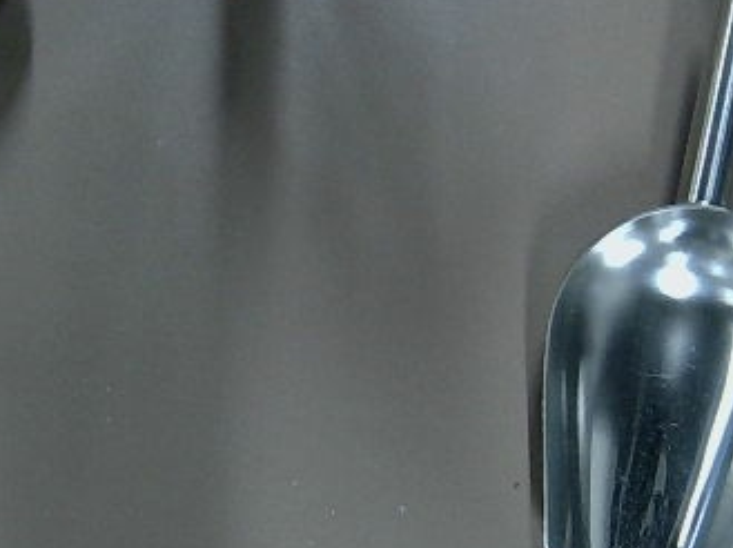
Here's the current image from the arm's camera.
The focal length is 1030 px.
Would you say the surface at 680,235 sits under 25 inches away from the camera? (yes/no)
Yes
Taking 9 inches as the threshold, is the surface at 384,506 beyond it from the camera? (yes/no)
Yes
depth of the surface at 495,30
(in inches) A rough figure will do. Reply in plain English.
Close to 17 inches.
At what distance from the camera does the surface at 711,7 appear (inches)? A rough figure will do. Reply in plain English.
Roughly 17 inches from the viewpoint.
